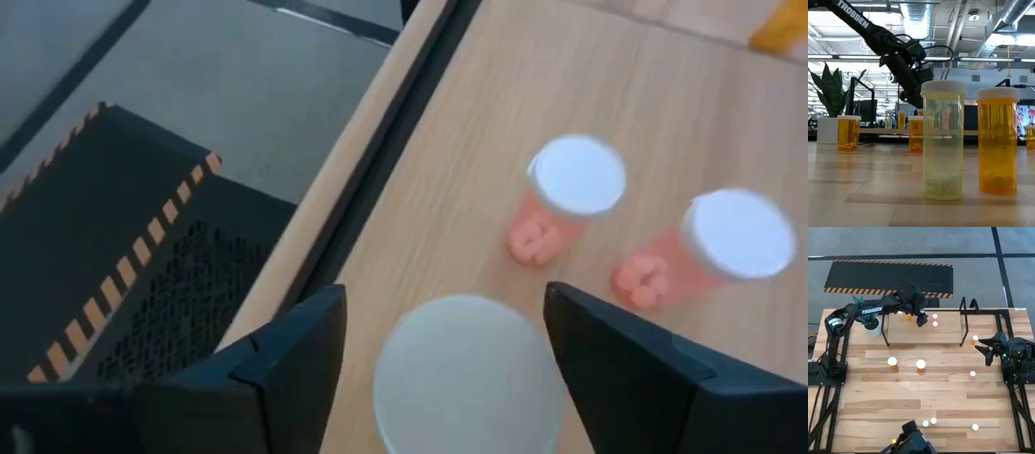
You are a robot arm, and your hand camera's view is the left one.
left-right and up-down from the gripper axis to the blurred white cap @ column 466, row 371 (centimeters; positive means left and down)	[-0.4, 0.8]
